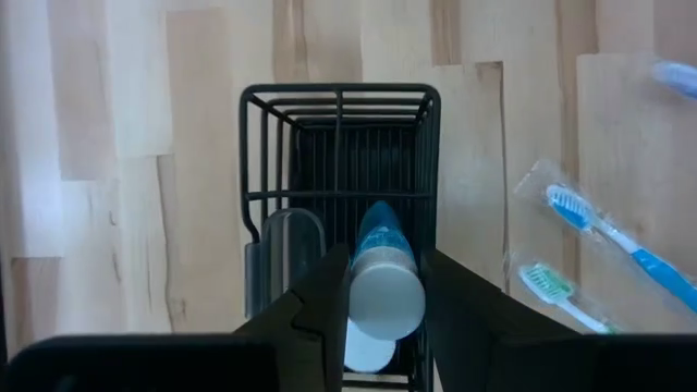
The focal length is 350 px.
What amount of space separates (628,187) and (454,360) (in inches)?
8.03

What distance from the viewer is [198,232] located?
0.240 meters

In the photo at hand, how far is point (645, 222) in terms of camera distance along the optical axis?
21.2 centimetres

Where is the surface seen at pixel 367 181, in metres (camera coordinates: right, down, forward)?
(0.010, -0.011, 0.219)

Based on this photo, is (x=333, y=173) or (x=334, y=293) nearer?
(x=334, y=293)

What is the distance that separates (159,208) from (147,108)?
0.069 meters

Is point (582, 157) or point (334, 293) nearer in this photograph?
point (334, 293)

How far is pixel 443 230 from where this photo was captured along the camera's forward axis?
0.224m

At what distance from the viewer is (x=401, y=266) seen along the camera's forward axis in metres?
0.091

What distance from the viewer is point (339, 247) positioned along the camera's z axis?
0.105m

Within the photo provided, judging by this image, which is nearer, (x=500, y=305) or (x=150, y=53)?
(x=500, y=305)

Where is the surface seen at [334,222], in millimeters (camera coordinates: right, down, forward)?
(-10, 14, 214)

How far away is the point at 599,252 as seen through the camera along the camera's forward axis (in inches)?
8.47

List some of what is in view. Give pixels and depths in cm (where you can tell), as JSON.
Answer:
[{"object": "black wire caddy", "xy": [341, 163]}, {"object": "blue white-capped tube", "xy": [383, 278], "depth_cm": 9.0}]

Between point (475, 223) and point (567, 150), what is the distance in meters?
0.071

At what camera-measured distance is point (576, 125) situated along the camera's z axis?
212 mm

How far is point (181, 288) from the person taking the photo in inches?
9.58

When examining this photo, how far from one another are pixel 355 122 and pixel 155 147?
0.139 metres
